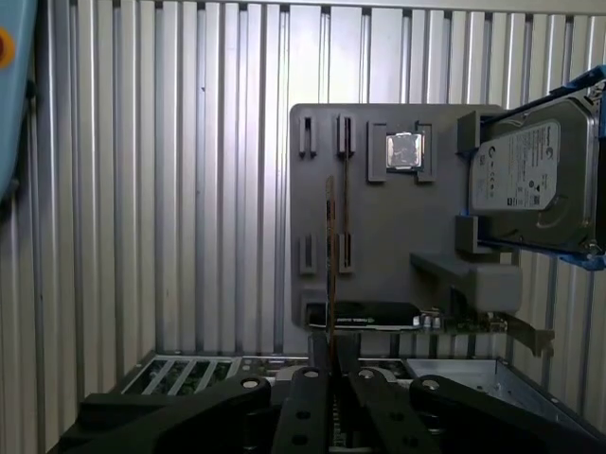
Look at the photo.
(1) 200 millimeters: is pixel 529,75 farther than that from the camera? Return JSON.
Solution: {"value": true}
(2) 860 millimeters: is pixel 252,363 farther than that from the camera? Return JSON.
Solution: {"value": false}
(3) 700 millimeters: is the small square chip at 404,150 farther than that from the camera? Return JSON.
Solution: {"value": false}
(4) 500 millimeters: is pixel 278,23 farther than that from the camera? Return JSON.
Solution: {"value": false}
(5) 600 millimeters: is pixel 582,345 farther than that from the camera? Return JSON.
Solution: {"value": false}
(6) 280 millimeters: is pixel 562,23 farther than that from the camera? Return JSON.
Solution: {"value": true}
